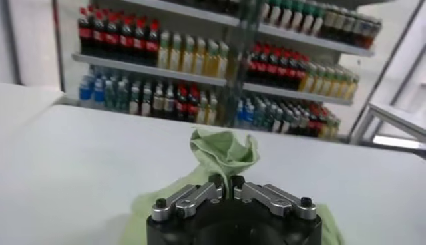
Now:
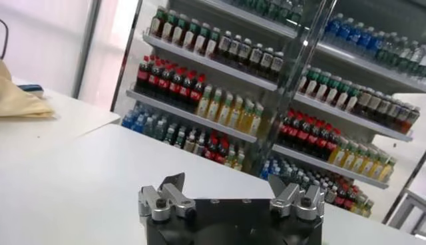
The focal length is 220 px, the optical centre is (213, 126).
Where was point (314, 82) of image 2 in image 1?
[277, 8]
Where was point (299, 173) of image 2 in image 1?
[273, 106]
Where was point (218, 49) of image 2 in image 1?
out of view
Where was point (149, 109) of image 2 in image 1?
[105, 71]
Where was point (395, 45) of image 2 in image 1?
out of view
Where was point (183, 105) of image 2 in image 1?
[141, 60]
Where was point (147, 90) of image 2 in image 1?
[96, 50]
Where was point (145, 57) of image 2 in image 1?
[81, 9]
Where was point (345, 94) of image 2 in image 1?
[310, 16]
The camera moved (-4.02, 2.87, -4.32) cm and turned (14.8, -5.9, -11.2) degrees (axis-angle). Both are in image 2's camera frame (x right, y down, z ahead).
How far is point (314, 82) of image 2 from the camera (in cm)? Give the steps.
Same point in image 1: (277, 8)
Lens distortion: small
With the camera's turn undone = (277, 8) rotated by (-14.8, 5.9, 11.2) degrees = (311, 86)
Disparity in y = 86 - 82 = 4 px, too small to triangulate
Depth ≈ 142.1 cm
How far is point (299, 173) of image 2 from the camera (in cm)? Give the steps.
Same point in image 1: (273, 106)
Lens distortion: small
With the camera's turn undone = (273, 106) rotated by (-14.8, 5.9, 11.2) degrees = (297, 178)
Disparity in y = 178 - 173 = 5 px, too small to triangulate
Depth ≈ 151.3 cm
